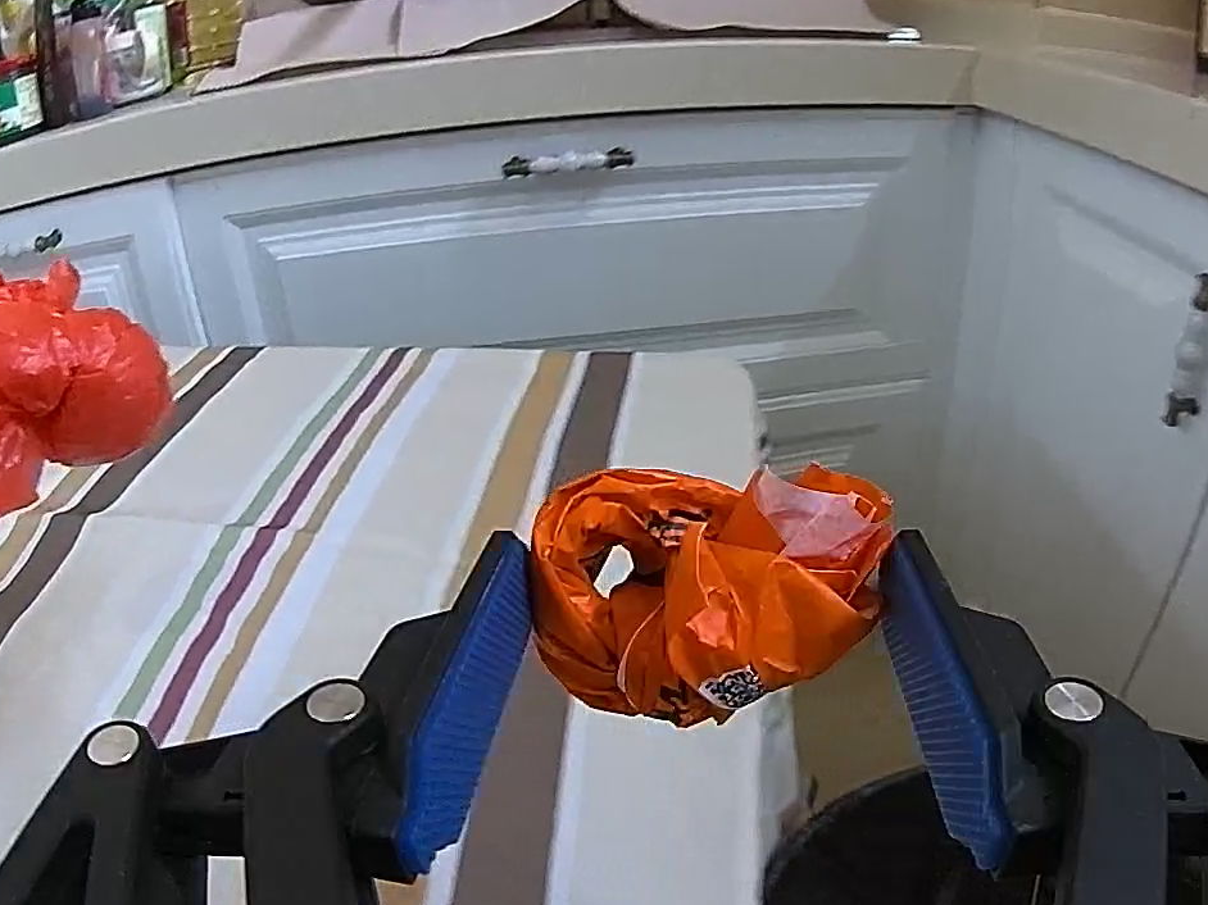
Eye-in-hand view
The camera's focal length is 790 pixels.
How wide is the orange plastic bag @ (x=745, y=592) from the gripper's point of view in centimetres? 5.1 cm
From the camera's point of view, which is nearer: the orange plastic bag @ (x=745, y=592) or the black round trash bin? the orange plastic bag
